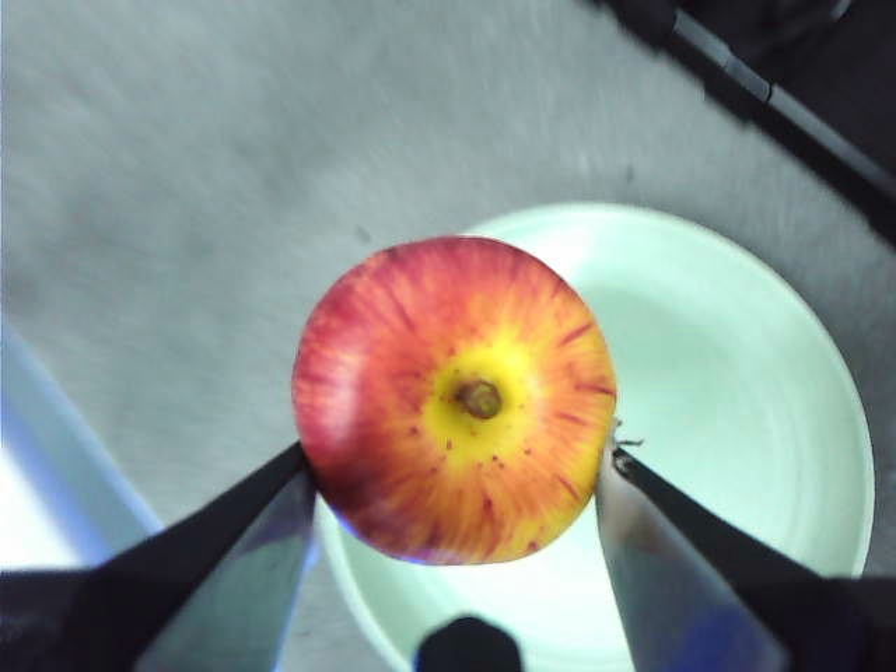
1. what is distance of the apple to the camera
0.111 metres
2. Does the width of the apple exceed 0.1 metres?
no
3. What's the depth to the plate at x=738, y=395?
0.252 metres
